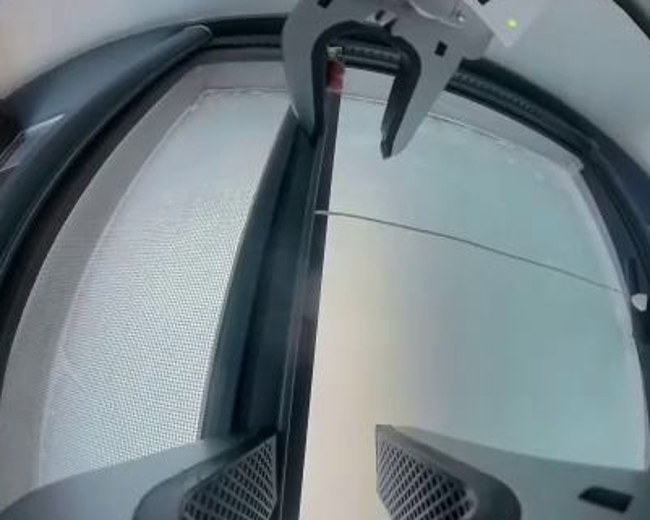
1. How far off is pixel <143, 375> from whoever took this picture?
The camera is 14.6 cm from pixel <143, 375>.
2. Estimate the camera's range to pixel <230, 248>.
Close to 21.3 cm.
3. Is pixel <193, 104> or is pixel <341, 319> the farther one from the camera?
Pixel <193, 104>, it's more distant.
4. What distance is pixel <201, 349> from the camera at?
Somewhere near 16.3 cm.
